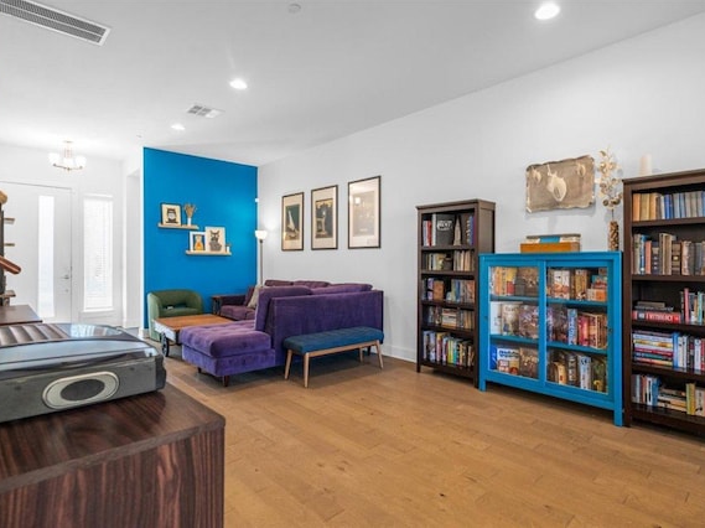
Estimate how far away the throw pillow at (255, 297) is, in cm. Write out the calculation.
Endpoints: (261, 285), (250, 308)
Physical size ≈ 40.1 cm
Size in the image = √((261 - 250)² + (308 - 285)²) = 25 px
Focal length ≈ 400 px
Depth = focal length × physical size / size in the image = 400 × 40.1 / 25 = 641.6 cm
